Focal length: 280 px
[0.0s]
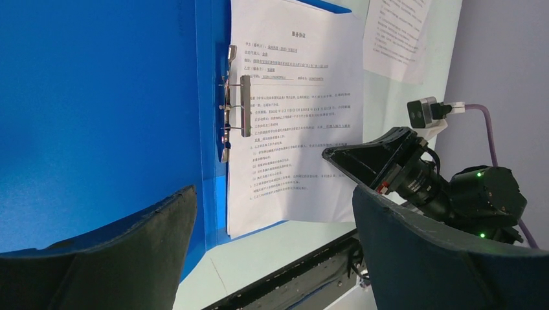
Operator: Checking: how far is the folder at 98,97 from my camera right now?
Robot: Roughly 0.235 metres.
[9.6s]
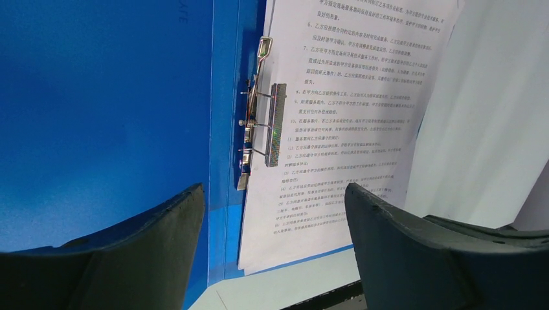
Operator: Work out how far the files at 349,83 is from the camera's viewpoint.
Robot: Roughly 0.261 metres.
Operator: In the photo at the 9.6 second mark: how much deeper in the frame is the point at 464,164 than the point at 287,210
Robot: Roughly 0.133 metres.
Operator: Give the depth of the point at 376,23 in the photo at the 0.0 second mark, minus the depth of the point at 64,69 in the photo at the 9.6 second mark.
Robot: 0.313 metres.
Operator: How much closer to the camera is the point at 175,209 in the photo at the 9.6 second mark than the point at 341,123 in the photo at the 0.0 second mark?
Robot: 0.360 metres.
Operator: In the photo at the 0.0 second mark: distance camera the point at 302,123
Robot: Roughly 0.407 metres.
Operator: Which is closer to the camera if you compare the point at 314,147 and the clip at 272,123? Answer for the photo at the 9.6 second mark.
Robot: The clip at 272,123.
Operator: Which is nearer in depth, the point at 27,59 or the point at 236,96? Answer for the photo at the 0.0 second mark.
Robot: The point at 27,59.
